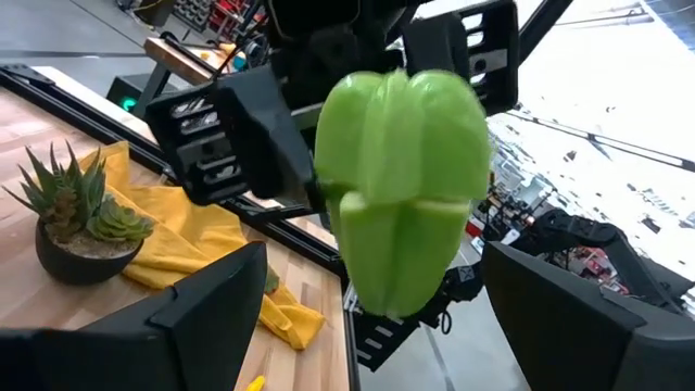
gap between jaw tips and the pepper at [404, 185]? Use mm. Digits only.

32

